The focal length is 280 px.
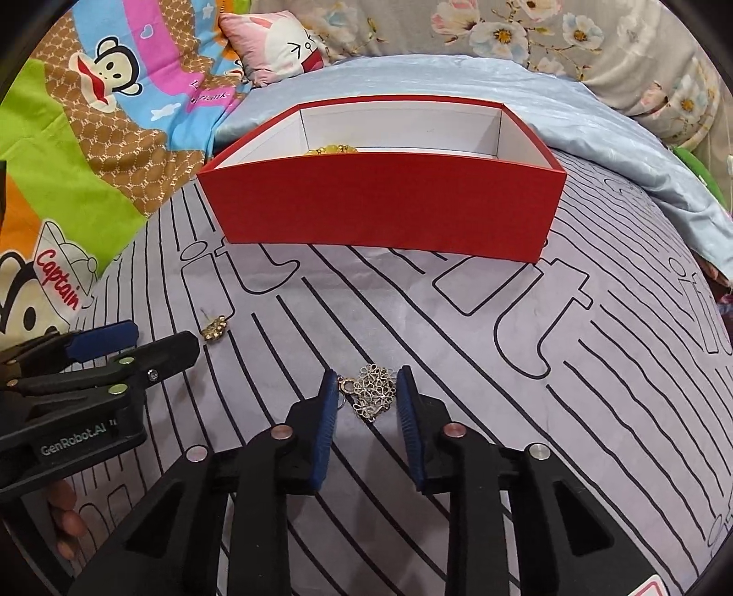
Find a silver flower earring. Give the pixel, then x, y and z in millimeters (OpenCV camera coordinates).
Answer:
[374,394], at (3, 39, 125)

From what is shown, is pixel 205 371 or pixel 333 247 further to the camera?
pixel 333 247

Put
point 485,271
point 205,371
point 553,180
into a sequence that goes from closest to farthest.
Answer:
1. point 553,180
2. point 205,371
3. point 485,271

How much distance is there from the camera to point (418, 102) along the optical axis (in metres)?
0.236

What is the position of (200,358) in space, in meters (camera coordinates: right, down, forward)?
(-0.098, 0.029, 0.144)

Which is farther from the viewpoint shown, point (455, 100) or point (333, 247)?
point (455, 100)

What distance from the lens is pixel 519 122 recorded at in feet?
0.576

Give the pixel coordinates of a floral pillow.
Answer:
[572, 32]

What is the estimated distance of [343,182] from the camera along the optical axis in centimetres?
14.4

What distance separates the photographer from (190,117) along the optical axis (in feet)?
1.220

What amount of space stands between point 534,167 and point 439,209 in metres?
0.058

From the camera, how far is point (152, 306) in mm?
173

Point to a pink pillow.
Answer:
(279, 46)

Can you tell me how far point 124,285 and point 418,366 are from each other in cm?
26.3

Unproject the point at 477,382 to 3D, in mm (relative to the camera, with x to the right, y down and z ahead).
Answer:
(51, 34, 123)

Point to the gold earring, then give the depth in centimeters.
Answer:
(215,328), 15.2 centimeters

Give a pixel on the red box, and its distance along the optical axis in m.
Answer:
[380,201], 0.150 m

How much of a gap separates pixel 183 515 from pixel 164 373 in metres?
0.081

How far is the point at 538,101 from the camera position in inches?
14.42

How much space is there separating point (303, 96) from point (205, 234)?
1.202 ft

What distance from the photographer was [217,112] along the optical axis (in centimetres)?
38.4

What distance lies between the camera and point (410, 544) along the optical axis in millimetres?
83
